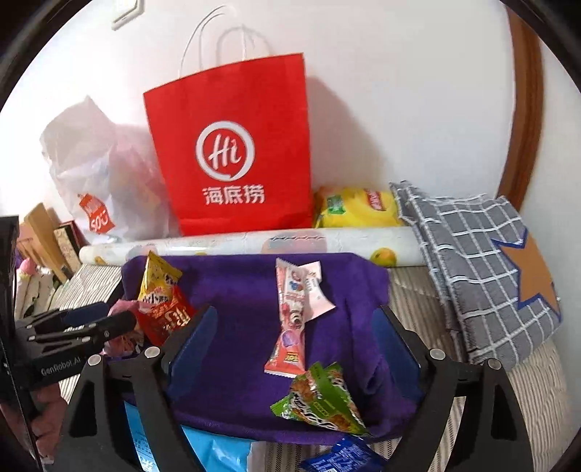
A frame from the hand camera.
> Tell me the distance from the camera to the yellow bag at (360, 207). Use centimetres. Tell me briefly.
Close to 33.8 centimetres.
> checking depth order, the towel at (236, 291) or the long pink packet at (291, 320) nearer the camera? Tell me briefly.
The long pink packet, it seems.
> Nearer to camera: the grey checked cloth at (479, 265), or the green packet at (320, 399)? Tell me briefly.
The green packet, it seems.
> From the camera's point of view, is the surface at (465, 248) more than 40 centimetres away? Yes or no?
No.
> Depth reading at the surface at (475, 192), in centimetres? Tell me briefly.
36.8 centimetres.
> How far away does the surface at (253, 153) sit from the point where this was shot, in centimetres? Tell me briefly.
About 26.0 centimetres from the camera.
> Work out how far the surface at (443, 237) is from the camera's viewpoint. Use centimetres. Tell me briefly.
The surface at (443, 237) sits about 22.6 centimetres away.
